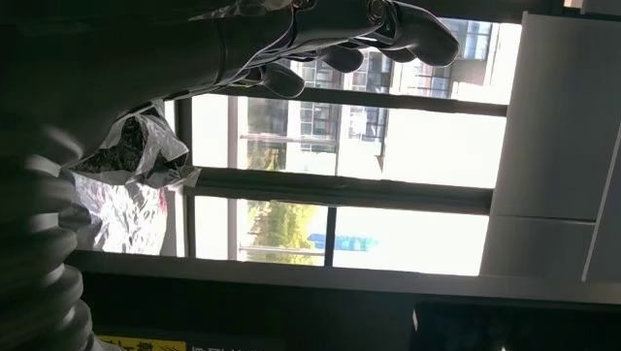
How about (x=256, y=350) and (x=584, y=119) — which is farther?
(x=584, y=119)

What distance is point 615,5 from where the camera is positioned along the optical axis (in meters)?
1.754

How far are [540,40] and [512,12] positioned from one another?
0.203 metres

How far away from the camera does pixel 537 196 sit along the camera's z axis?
80.09 inches

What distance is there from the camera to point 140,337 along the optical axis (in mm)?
340

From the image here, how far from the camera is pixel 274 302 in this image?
1.051ft

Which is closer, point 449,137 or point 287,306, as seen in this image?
point 287,306

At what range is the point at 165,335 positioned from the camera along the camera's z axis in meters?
0.337

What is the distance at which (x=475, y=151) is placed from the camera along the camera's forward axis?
2180mm

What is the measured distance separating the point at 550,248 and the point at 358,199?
105.5cm

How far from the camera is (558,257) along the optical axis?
209.7 centimetres

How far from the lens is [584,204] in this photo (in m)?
1.999

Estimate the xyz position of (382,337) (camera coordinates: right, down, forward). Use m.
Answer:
(0.056, 0.125, 0.319)

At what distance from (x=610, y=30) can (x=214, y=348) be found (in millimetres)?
2216

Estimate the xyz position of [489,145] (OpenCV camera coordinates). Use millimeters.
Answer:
(966, -160, 2160)

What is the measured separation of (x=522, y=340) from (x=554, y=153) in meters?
1.978

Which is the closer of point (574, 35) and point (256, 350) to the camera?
point (256, 350)

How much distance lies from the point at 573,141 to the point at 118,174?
2219 mm

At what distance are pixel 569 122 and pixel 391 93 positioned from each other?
888 millimetres

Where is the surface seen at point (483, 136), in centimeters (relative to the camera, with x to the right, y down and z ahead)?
(93.0, -21.1, 215.0)

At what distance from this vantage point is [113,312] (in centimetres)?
33.6
